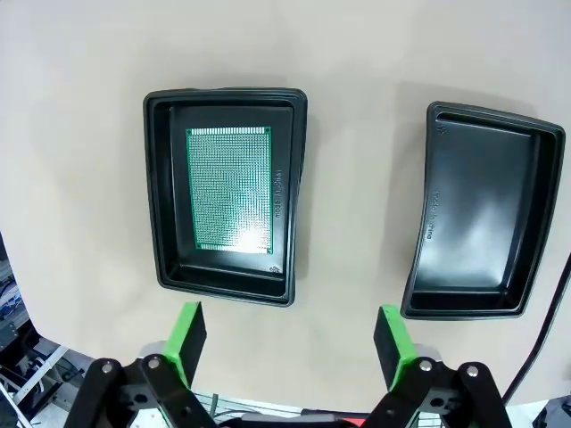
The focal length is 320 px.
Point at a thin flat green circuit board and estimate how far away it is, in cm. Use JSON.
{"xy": [230, 190], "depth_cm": 29.2}
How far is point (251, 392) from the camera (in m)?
0.386
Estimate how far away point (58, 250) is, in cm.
36.4
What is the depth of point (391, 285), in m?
0.299
